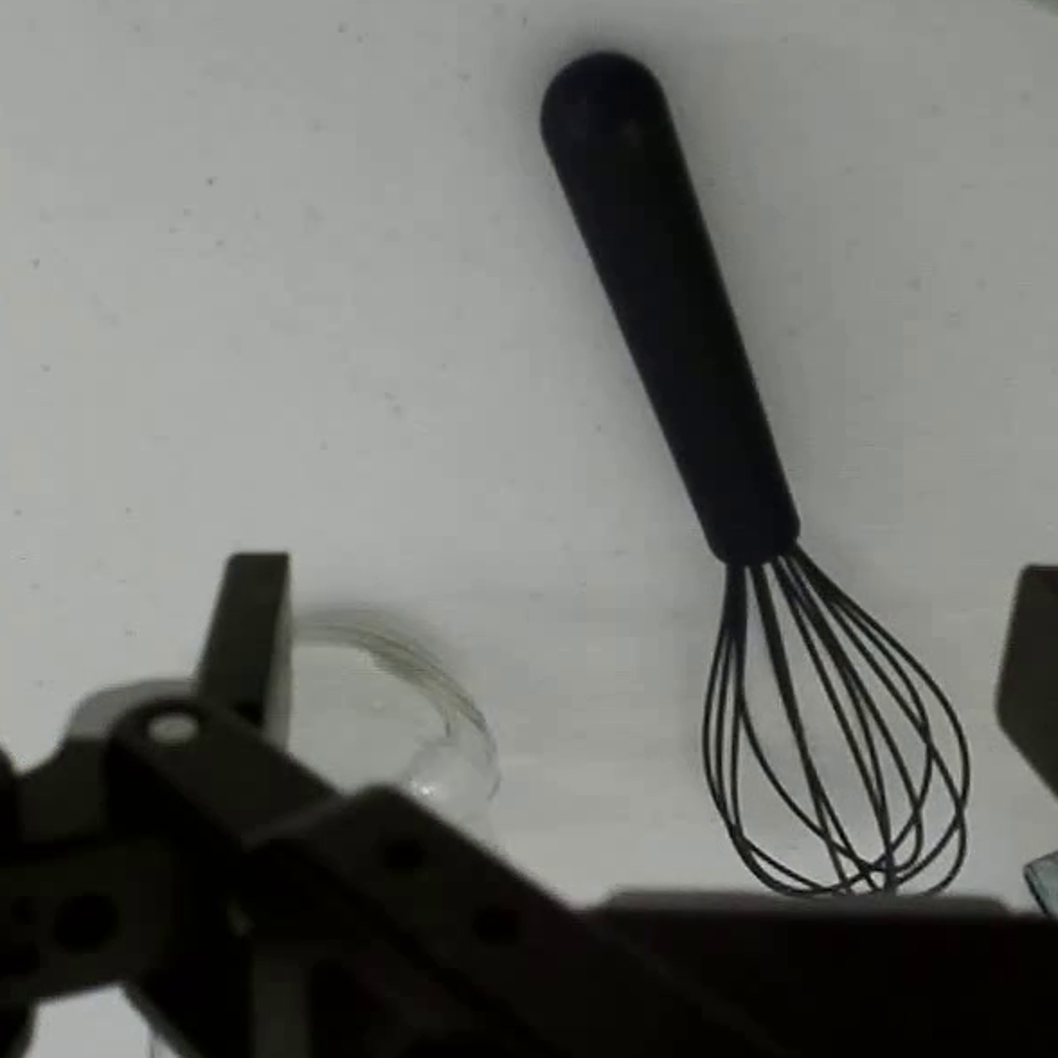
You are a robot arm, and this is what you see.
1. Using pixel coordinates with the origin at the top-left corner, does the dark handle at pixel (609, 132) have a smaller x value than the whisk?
yes
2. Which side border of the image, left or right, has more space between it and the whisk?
left
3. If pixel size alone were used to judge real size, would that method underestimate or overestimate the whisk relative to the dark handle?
underestimate
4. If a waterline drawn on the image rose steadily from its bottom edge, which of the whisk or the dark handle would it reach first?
the whisk
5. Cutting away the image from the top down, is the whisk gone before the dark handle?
no
